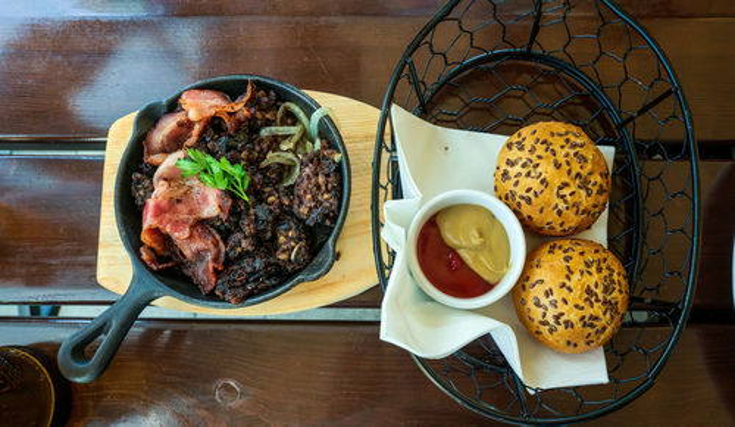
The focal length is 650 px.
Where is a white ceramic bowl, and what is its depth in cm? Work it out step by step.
Pixel: (503, 220)
Opposite edges: (422, 206), (513, 284)
Apparent span = √((513 - 422)² + (284 - 206)²) = 120 px
True span ≈ 7.7 cm
Distance = focal length × true span / apparent span = 650 × 7.7 / 120 = 41.7 cm
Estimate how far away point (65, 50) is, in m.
0.56
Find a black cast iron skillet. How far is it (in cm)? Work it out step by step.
Pixel: (174, 279)
Opposite edges: (65, 376), (303, 93)
Apparent span = √((303 - 65)² + (376 - 93)²) = 370 px
True span ≈ 24.3 cm
Distance = focal length × true span / apparent span = 650 × 24.3 / 370 = 42.7 cm
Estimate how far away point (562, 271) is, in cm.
41.7
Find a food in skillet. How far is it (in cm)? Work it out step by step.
Pixel: (235, 192)
Opposite edges: (162, 268), (321, 109)
Apparent span = √((321 - 162)² + (268 - 109)²) = 225 px
True span ≈ 15.7 cm
Distance = focal length × true span / apparent span = 650 × 15.7 / 225 = 45.4 cm
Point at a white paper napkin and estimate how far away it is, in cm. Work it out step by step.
Pixel: (446, 323)
Opposite edges: (393, 105), (528, 385)
Apparent span = √((528 - 393)² + (385 - 105)²) = 311 px
True span ≈ 20.7 cm
Distance = focal length × true span / apparent span = 650 × 20.7 / 311 = 43.3 cm
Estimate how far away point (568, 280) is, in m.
0.41
